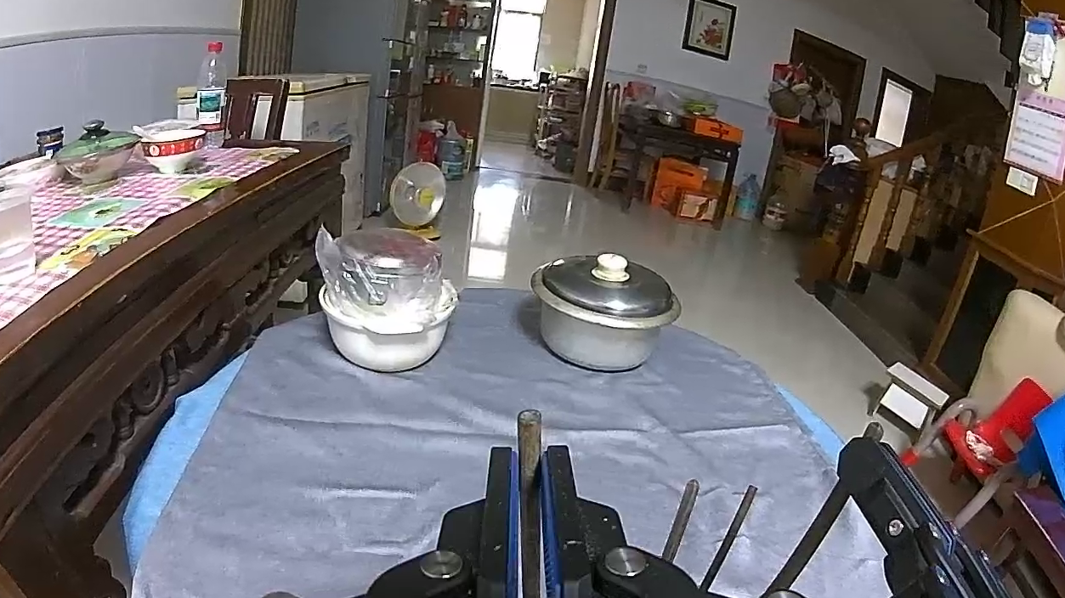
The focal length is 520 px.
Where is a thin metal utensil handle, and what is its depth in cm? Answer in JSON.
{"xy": [735, 528], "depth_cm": 23.9}
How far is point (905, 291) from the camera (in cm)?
254.6
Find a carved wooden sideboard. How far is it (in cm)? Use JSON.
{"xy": [197, 283], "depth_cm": 53.8}
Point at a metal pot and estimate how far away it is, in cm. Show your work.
Pixel: (603, 306)
Opposite edges: (541, 321), (679, 303)
Apparent span = √((679 − 541)² + (321 − 303)²) = 139 px
Actual span ≈ 20.0 cm
Depth = focal length × actual span ÷ apparent span = 520 × 20.0 ÷ 139 = 74.8 cm
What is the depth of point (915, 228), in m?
2.77
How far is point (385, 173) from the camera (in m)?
3.05
